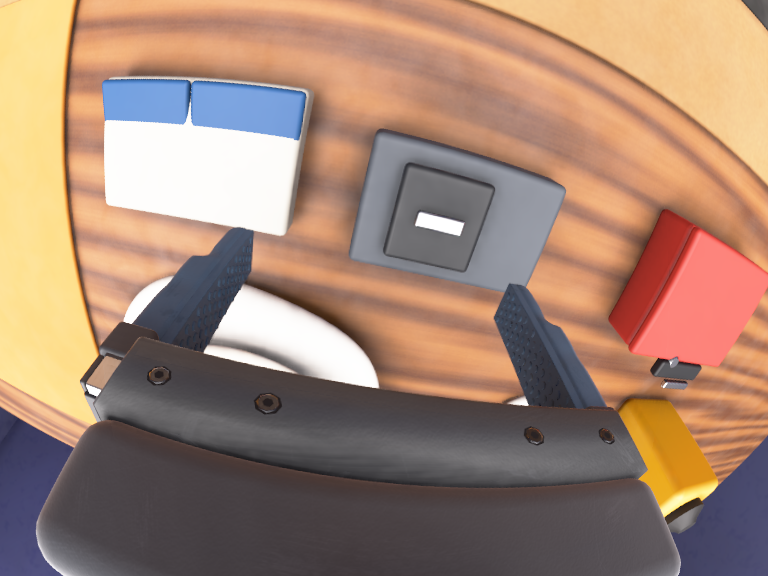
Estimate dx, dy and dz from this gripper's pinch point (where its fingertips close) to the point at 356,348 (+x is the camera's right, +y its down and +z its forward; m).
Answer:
(-0.019, 0.048, 0.103)

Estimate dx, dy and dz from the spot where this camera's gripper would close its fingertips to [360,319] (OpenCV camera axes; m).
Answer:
(-0.017, 0.029, 0.119)

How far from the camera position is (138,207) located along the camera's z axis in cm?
20.0

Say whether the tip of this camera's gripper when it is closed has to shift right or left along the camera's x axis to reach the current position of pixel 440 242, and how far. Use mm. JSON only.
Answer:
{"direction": "right", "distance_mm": 33}

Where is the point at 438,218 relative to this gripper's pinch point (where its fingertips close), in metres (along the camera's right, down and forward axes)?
(0.030, -0.032, 0.039)

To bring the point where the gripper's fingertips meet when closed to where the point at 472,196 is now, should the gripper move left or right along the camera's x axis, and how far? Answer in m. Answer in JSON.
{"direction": "right", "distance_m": 0.049}

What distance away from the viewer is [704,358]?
24.2 cm

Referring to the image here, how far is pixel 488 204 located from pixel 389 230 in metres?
0.057

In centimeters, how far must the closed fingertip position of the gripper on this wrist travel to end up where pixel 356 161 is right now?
9.5

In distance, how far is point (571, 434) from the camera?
0.065 m

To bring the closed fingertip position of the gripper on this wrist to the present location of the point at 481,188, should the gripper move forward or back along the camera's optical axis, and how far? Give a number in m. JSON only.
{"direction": "forward", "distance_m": 0.034}

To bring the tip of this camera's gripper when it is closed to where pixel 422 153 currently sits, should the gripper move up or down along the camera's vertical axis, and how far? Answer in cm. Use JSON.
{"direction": "up", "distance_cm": 6.7}

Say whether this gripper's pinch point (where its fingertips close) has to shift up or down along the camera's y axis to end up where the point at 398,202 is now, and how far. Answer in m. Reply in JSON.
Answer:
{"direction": "up", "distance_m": 0.041}

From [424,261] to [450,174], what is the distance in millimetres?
53

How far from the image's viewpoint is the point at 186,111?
0.171 metres

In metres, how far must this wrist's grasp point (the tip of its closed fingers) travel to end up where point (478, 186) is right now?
0.079

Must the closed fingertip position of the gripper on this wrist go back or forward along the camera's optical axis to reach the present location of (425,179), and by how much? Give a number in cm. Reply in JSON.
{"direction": "forward", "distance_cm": 3.2}

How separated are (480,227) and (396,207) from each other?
49 mm

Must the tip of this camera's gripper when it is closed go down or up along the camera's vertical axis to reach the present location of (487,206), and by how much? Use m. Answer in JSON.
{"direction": "up", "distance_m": 0.040}

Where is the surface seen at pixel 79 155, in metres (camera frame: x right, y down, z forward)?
(-0.234, -0.102, 0.196)
